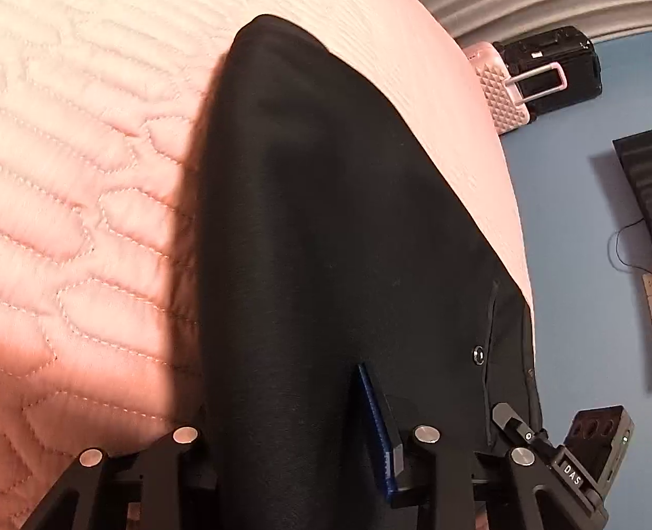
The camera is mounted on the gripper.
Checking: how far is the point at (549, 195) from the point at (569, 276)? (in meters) About 0.378 meters.
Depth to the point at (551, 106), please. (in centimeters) About 118.2 centimeters.
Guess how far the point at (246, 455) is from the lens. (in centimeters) About 6.2 centimeters.
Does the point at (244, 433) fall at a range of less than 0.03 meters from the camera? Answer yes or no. No.
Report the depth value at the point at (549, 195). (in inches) About 45.9 inches.
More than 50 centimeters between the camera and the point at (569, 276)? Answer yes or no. Yes.
